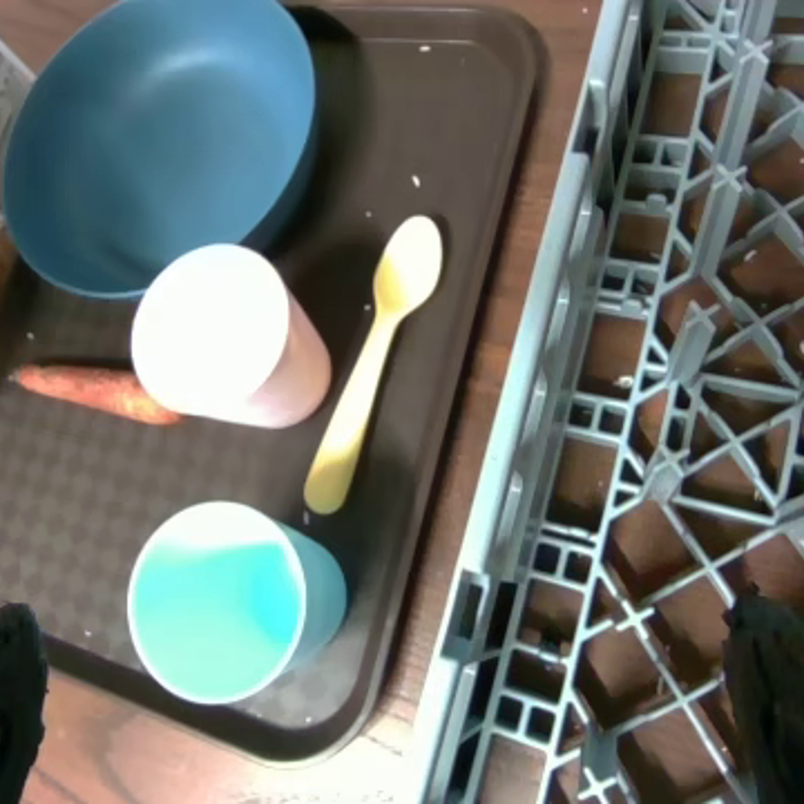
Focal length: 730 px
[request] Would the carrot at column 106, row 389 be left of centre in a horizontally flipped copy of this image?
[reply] no
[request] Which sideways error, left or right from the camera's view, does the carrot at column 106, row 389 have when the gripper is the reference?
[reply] left
